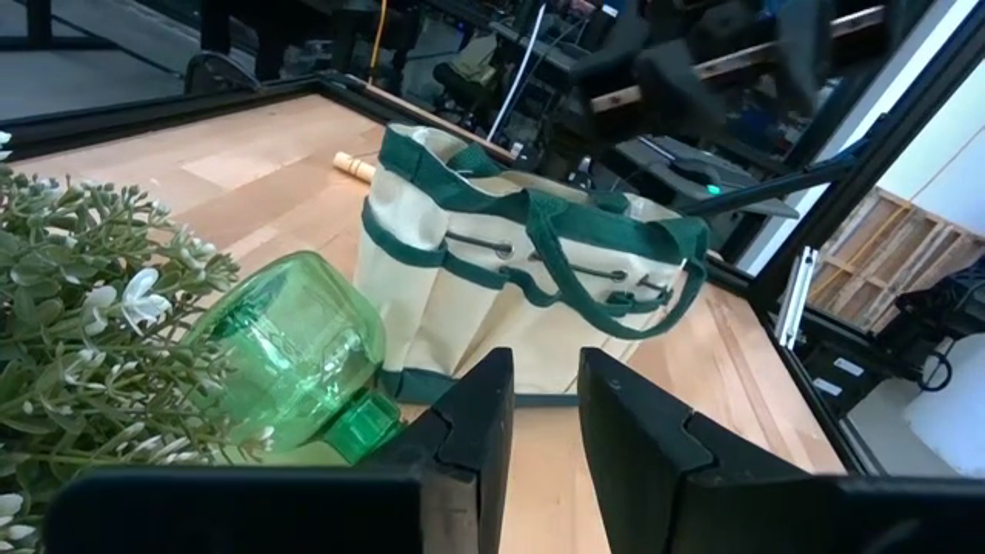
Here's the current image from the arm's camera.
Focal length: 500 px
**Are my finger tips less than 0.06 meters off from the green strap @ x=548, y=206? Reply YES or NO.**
NO

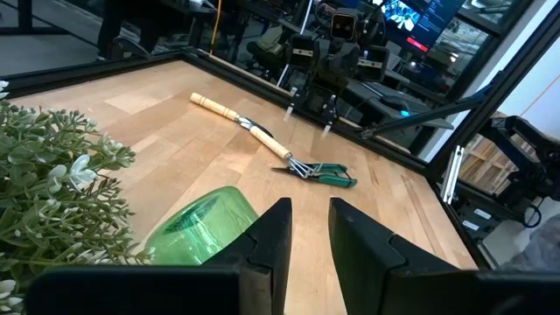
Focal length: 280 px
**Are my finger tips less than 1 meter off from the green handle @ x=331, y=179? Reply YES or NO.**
YES

